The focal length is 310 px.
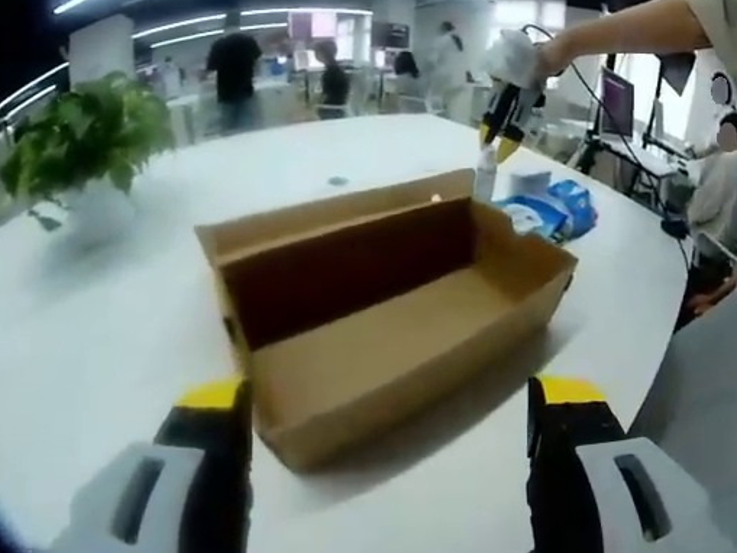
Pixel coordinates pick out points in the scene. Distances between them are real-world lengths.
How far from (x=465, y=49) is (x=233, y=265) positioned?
5134 millimetres

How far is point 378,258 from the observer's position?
0.312 meters

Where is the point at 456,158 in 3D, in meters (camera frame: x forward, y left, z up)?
(0.712, -0.223, 0.297)

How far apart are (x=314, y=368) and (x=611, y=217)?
0.656m

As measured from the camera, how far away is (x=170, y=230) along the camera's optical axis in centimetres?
43.6

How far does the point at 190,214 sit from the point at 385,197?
0.350 meters

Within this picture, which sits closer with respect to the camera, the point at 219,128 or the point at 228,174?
the point at 228,174

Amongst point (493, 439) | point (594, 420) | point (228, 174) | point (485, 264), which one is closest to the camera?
point (594, 420)

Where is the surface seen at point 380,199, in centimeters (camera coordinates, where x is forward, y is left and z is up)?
(45.7, -1.7, 11.8)

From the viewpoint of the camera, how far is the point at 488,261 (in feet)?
1.142

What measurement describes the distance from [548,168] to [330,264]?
74.2cm

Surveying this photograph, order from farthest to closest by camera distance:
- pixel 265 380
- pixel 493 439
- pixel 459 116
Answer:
pixel 459 116 > pixel 265 380 > pixel 493 439

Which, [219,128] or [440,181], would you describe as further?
[219,128]

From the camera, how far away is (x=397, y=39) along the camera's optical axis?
2.944 meters

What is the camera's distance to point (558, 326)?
29.4 centimetres

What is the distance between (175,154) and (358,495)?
102.5 centimetres

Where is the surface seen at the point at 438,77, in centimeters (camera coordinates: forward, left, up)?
(337.9, -89.8, 264.0)

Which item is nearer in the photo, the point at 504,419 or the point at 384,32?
the point at 504,419

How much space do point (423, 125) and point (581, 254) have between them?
80.8 cm

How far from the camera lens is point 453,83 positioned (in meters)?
3.418

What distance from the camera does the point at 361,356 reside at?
27.4 cm

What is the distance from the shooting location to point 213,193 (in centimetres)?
54.1

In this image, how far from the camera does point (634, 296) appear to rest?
31.9cm
